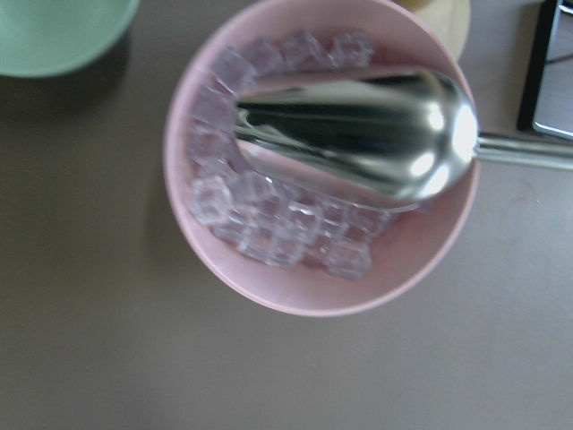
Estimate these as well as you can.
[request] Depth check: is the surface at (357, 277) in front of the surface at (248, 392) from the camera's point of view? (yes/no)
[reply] Yes.
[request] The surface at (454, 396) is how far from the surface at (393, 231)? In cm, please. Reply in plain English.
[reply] The distance of the surface at (393, 231) from the surface at (454, 396) is about 23.3 centimetres.
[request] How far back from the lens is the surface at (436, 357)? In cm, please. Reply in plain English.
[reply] The surface at (436, 357) has a depth from the camera of 44.3 centimetres.
